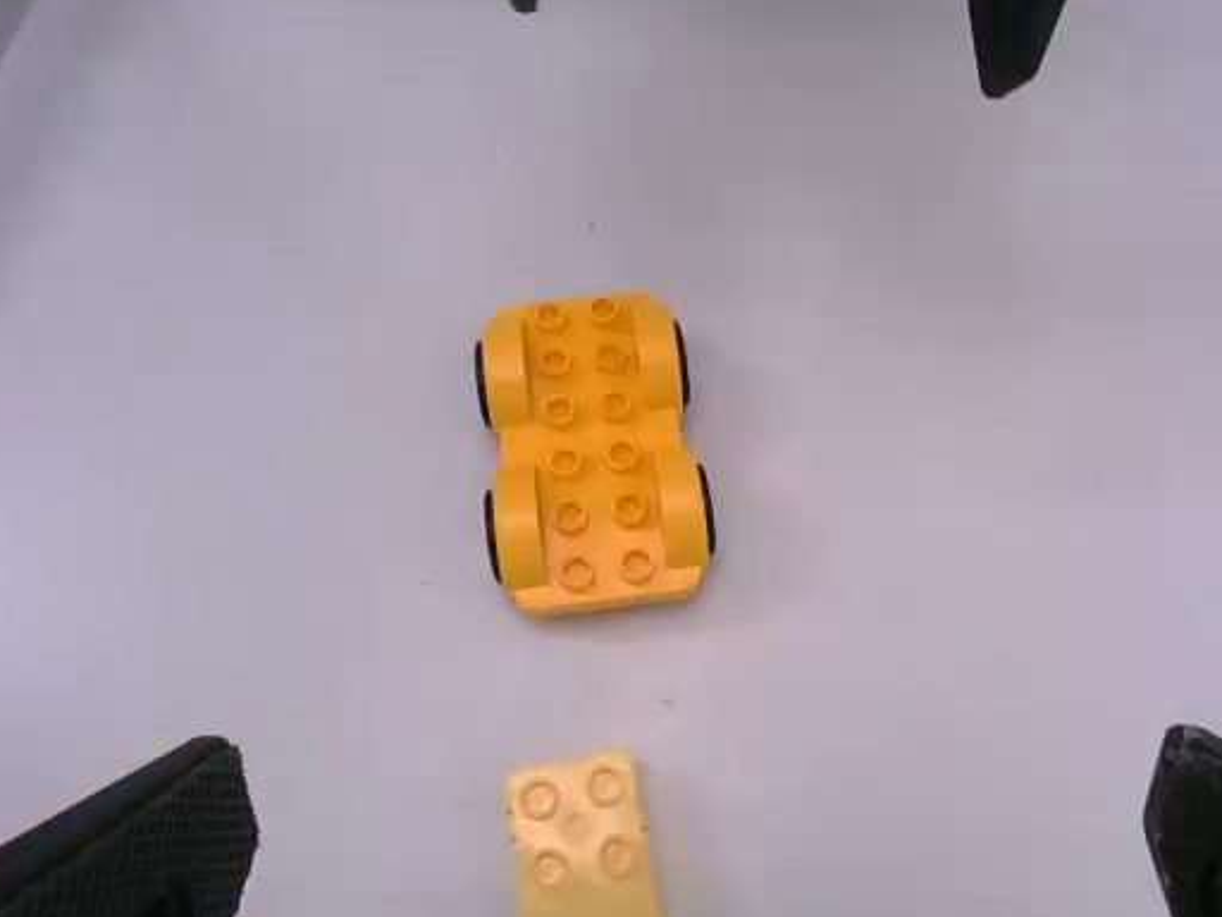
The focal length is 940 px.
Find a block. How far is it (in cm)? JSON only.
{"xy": [588, 903], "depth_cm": 22.0}
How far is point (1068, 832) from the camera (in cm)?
24.7
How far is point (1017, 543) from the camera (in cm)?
28.0
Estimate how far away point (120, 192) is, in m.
0.319
